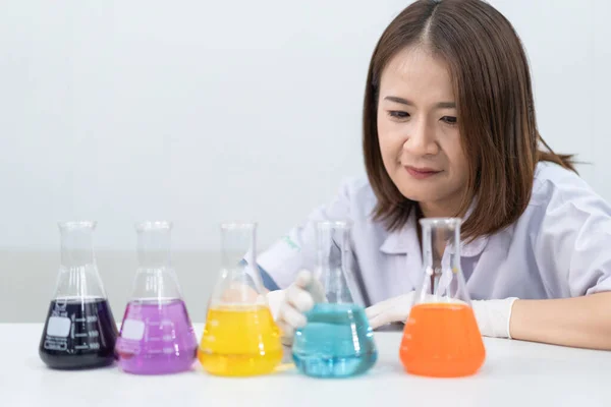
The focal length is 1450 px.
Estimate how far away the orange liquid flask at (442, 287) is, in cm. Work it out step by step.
Edges: (442, 217), (442, 377)
True span ≈ 15.0 cm
Apparent span = 377 − 217 = 160 px
Distance = focal length × true span ÷ apparent span = 1450 × 15.0 ÷ 160 = 135.9 cm
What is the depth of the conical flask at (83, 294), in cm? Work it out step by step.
Edges: (78, 221), (77, 369)
True span ≈ 14.2 cm
Apparent span = √((78 − 77)² + (369 − 221)²) = 148 px
Distance = focal length × true span ÷ apparent span = 1450 × 14.2 ÷ 148 = 139.1 cm
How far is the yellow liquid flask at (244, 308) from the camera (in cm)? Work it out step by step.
Edges: (240, 222), (240, 376)
True span ≈ 14.4 cm
Apparent span = 376 − 222 = 154 px
Distance = focal length × true span ÷ apparent span = 1450 × 14.4 ÷ 154 = 135.6 cm
